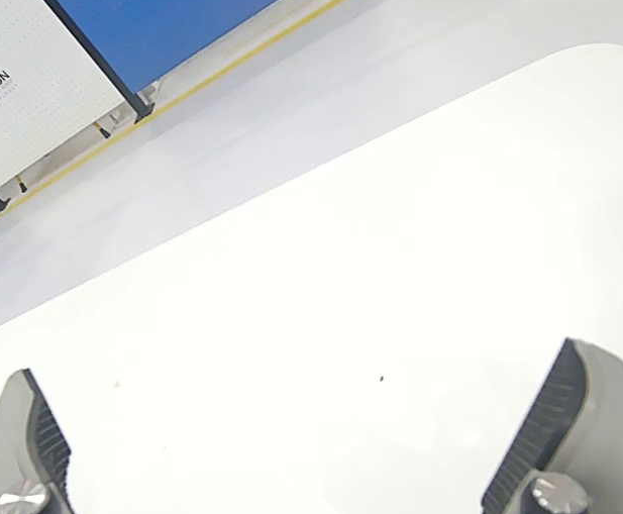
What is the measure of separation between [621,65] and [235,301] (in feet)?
1.104

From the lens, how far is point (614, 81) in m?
0.387

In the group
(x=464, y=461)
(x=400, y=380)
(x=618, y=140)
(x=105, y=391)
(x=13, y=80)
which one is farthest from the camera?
(x=13, y=80)

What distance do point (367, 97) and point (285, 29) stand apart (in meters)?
1.307

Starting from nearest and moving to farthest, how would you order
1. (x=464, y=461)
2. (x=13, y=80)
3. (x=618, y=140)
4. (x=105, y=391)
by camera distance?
(x=464, y=461), (x=618, y=140), (x=105, y=391), (x=13, y=80)

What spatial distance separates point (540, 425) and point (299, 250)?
0.343m

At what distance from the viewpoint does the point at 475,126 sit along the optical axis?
42.6 centimetres

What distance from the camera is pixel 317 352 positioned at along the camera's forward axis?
341 millimetres

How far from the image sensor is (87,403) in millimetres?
427

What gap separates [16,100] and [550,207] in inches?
148.18

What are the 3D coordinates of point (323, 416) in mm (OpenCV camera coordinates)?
(12, 101, 301)

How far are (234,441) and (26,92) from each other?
3.656 meters

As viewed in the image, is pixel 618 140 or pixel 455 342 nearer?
pixel 455 342

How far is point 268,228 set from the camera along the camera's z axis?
0.476 meters

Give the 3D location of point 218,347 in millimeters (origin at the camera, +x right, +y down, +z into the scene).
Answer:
(-71, 75, 396)

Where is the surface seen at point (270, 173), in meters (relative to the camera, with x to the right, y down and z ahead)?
(-0.141, -0.322, 2.020)

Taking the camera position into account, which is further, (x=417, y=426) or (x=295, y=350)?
(x=295, y=350)

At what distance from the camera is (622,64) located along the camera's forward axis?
1.295 feet

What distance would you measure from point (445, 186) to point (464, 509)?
0.796 ft

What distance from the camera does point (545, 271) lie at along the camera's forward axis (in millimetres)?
303

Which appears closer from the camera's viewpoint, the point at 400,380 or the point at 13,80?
the point at 400,380

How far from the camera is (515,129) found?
40.1cm

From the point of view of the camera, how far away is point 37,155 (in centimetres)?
359.4
